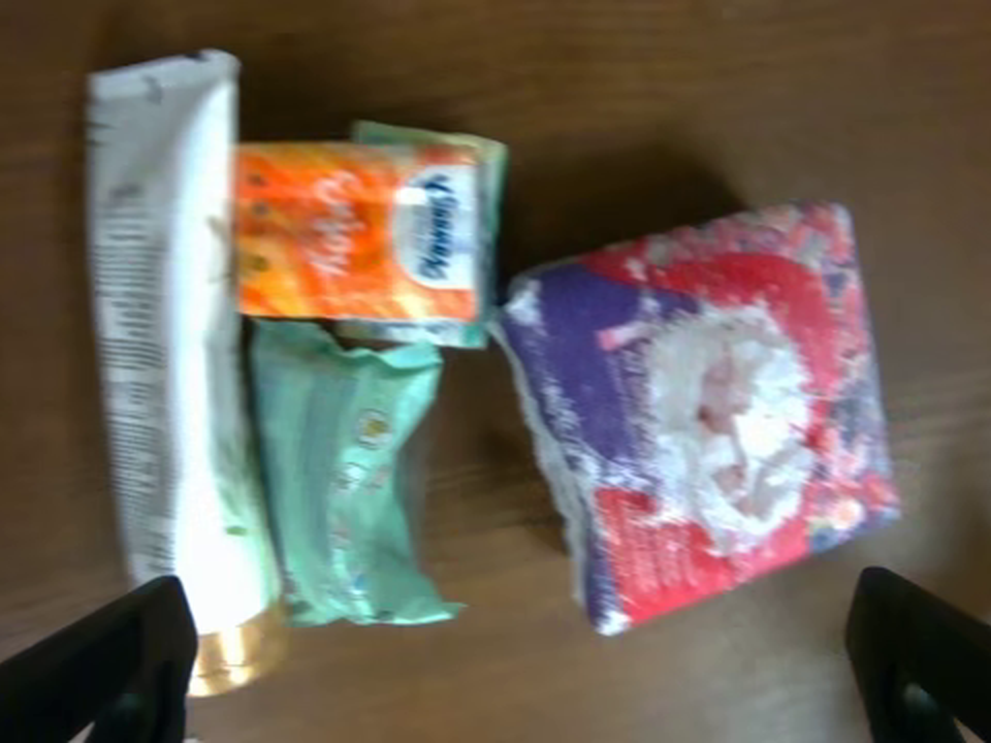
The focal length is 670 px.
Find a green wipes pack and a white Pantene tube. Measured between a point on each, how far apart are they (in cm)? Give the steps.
Green wipes pack: at (343, 399), depth ≈ 21.7 cm
White Pantene tube: at (197, 537), depth ≈ 21.8 cm
Offset in the image plane ≈ 6.7 cm
Depth offset = 21.8 - 21.7 = 0.1 cm
Straight-line distance = √(offset in the image plane² + depth offset²) = √(6.7² + 0.1²) = 6.7 cm
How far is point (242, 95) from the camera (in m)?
0.243
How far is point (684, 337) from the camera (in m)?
0.218
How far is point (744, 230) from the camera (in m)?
0.227
